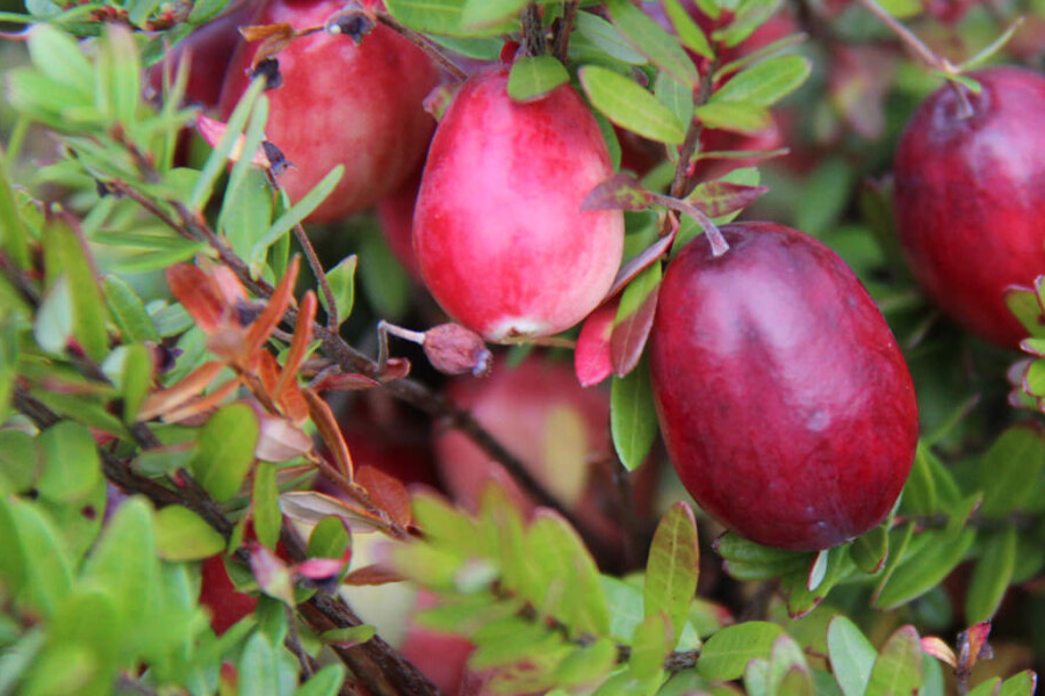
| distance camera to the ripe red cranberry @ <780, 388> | 8.0 cm |
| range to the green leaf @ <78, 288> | 6.9 cm |
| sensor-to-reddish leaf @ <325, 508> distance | 8.0 cm |
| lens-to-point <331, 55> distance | 9.1 cm |
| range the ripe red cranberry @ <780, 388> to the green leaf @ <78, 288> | 3.6 cm |
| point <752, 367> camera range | 8.0 cm |
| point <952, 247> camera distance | 9.7 cm |
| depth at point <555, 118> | 8.2 cm |
